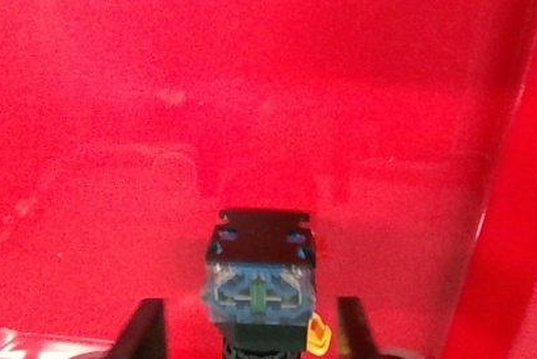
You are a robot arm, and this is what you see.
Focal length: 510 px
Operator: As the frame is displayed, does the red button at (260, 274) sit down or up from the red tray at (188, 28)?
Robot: Down
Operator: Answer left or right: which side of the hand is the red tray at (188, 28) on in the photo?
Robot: Left
